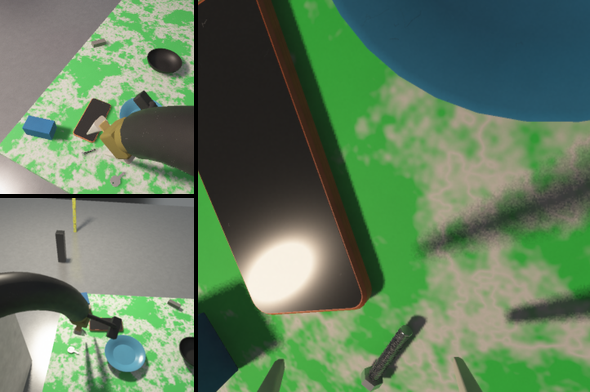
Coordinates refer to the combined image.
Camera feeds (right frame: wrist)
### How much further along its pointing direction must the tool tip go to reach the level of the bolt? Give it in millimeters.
24 mm

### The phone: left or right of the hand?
left

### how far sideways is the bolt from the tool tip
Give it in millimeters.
7 mm right

